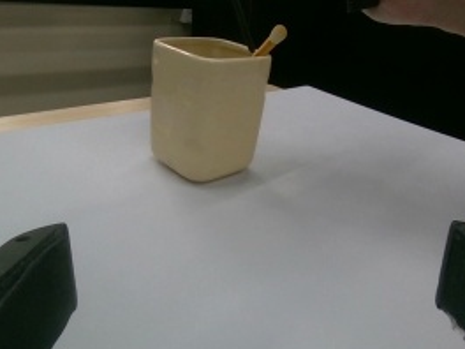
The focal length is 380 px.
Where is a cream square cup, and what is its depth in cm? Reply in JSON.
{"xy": [210, 80], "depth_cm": 29.2}
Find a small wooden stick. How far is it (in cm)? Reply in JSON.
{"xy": [277, 36], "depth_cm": 31.8}
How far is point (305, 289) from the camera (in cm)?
25.0
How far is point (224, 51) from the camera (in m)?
0.364
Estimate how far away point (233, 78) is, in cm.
30.2
